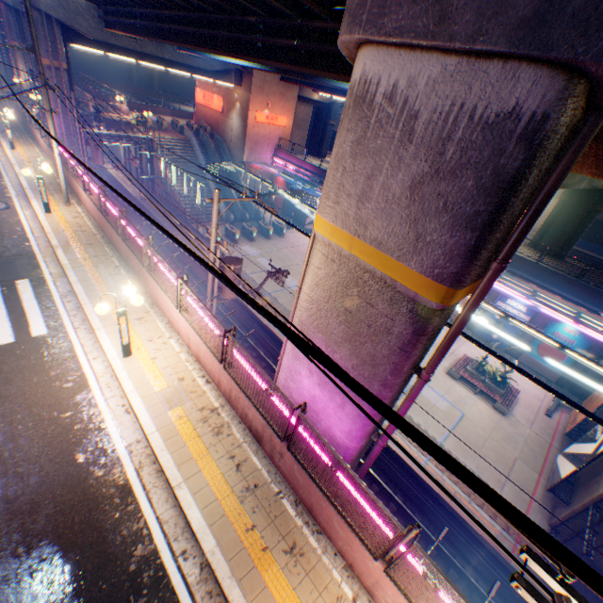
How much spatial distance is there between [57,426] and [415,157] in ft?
29.8

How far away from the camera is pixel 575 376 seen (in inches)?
784

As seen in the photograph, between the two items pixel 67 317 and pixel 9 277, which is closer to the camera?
pixel 67 317

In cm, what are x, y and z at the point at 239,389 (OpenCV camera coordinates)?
(-150, 214, 732)

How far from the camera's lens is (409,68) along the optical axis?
434 centimetres

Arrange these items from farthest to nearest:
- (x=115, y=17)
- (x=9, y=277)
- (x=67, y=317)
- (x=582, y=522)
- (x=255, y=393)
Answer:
1. (x=115, y=17)
2. (x=582, y=522)
3. (x=9, y=277)
4. (x=67, y=317)
5. (x=255, y=393)

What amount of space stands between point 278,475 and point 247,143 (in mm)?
35854

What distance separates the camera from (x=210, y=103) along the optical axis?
1460 inches

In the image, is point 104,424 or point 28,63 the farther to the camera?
point 28,63

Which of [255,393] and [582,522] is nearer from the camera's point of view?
[255,393]

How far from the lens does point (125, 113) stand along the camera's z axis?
122 ft

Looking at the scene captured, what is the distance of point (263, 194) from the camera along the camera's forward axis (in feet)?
70.8

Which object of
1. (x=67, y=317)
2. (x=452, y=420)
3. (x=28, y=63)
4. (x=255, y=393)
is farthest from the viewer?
(x=28, y=63)

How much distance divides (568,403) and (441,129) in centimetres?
1118

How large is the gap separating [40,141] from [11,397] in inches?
870

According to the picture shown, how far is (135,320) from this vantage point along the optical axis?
9.73 m

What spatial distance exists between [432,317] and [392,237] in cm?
156

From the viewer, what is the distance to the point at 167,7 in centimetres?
1570

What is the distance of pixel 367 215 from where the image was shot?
5410 millimetres

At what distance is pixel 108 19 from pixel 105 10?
3.44 feet

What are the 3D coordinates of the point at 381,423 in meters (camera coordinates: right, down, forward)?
(2.09, 3.21, 7.93)

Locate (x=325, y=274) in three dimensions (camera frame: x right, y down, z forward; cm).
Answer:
(53, -59, 660)

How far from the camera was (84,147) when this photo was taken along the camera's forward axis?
2162 cm
